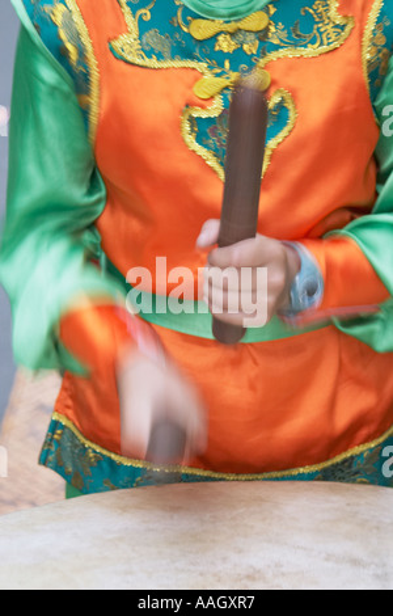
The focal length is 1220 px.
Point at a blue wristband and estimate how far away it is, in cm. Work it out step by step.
Position in the image: (304, 283)
Edge pixels: (303, 311), (305, 249)
Size in pixels = sqrt((305 - 303)^2 + (311 - 249)^2) = 62 px
Real size ≈ 5.5 cm
Depth = focal length * real size / size in pixels = 1220 * 5.5 / 62 = 108.2 cm
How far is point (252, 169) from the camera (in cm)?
91.4
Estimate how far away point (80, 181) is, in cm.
117.0
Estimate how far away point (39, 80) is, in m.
1.116
